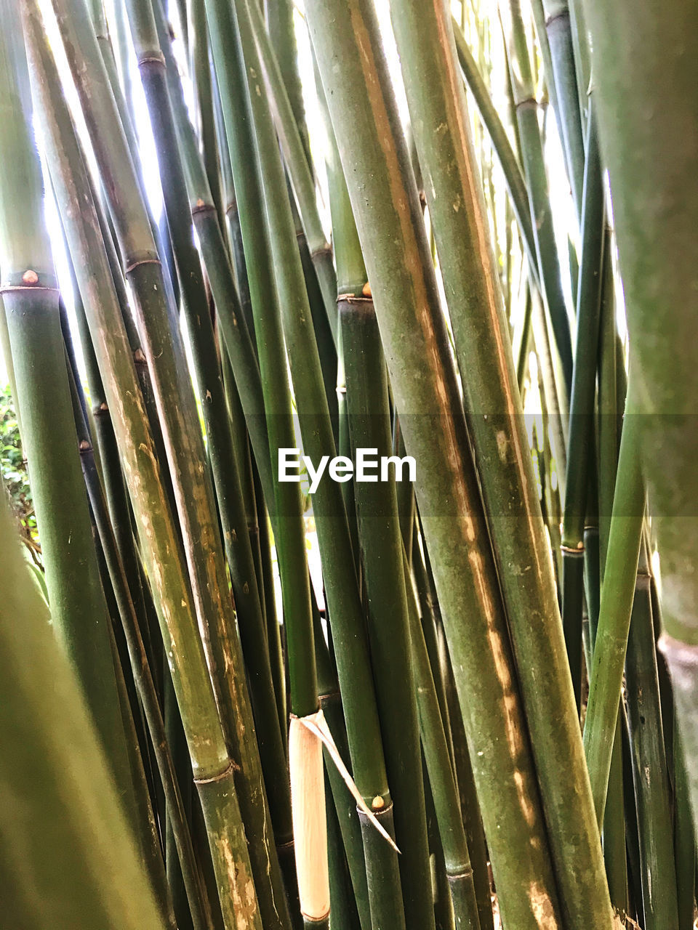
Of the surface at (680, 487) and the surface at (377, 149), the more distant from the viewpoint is the surface at (377, 149).
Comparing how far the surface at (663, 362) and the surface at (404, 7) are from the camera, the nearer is the surface at (663, 362).
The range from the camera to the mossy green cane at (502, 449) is 57cm.
